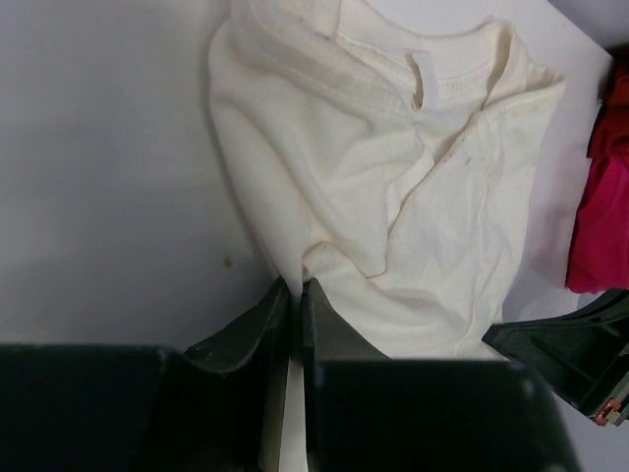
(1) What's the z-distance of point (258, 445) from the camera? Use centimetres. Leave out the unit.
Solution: 6.9
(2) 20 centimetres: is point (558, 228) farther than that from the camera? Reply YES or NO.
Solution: YES
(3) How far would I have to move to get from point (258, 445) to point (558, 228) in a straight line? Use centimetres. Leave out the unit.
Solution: 44.7
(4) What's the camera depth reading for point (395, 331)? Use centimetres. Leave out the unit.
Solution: 19.7
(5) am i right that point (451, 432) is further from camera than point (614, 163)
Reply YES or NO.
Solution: NO
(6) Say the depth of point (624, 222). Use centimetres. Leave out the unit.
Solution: 43.7
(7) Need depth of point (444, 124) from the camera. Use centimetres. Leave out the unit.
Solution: 20.5
